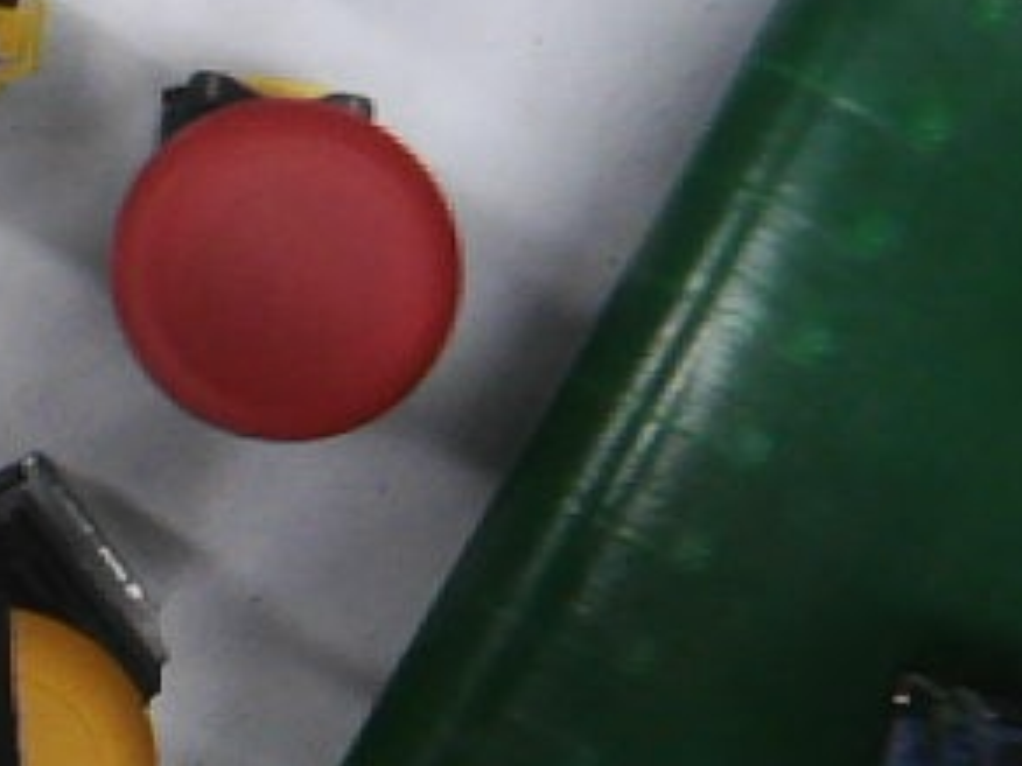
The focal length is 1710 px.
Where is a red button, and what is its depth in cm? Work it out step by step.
Pixel: (288, 271)
Opposite edges: (131, 192), (438, 346)
Span in the image = sqrt((438 - 131)**2 + (346 - 192)**2) = 343 px
Physical span ~ 3.7 cm
Depth = focal length * physical span / span in the image = 1710 * 3.7 / 343 = 18.4 cm
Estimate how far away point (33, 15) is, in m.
0.215
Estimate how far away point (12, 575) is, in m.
0.217
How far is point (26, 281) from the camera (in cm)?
25.2
